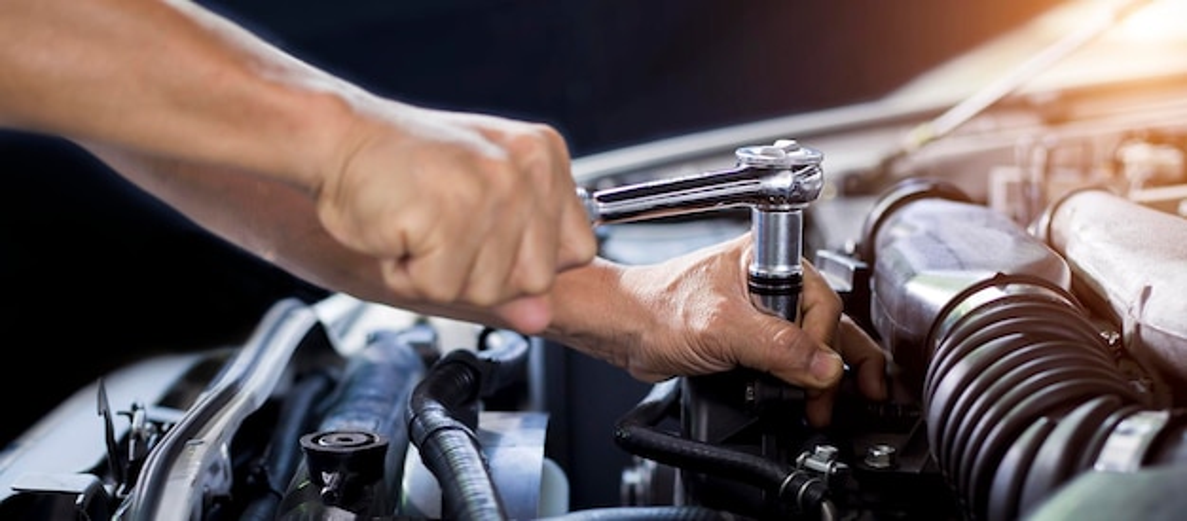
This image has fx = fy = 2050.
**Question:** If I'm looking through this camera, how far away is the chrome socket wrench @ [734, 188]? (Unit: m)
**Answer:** 1.123 m

